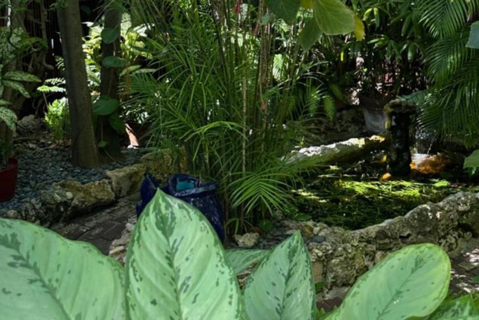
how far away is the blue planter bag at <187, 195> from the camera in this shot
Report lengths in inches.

180.6

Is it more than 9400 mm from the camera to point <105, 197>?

no

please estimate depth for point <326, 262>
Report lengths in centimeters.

472.0

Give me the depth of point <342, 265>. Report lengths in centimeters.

475.4

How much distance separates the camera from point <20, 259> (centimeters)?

183.6

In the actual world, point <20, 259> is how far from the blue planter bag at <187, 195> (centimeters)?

276.4

